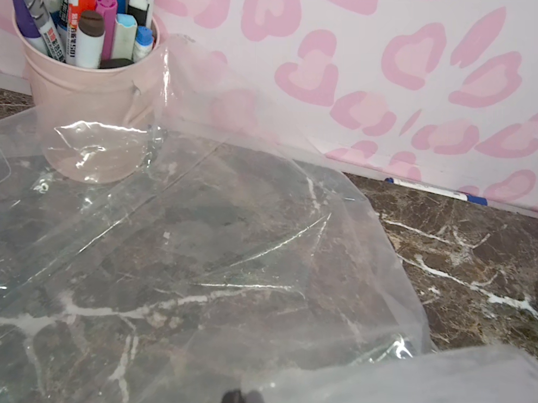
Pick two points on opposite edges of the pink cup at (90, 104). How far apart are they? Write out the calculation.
True size: about 8.6 cm
Endpoints: (36, 108), (152, 101)
Size in the image = sqrt((152 - 36)^2 + (108 - 101)^2) = 116 px
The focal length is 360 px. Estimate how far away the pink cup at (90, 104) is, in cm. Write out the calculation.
Depth = focal length * true size / size in the image = 360 * 8.6 / 116 = 26.7 cm
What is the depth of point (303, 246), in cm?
35.2
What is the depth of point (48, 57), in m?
0.23
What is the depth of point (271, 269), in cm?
32.9
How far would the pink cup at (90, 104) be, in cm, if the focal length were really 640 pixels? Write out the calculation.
Depth = focal length * true size / size in the image = 640 * 8.6 / 116 = 47.4 cm
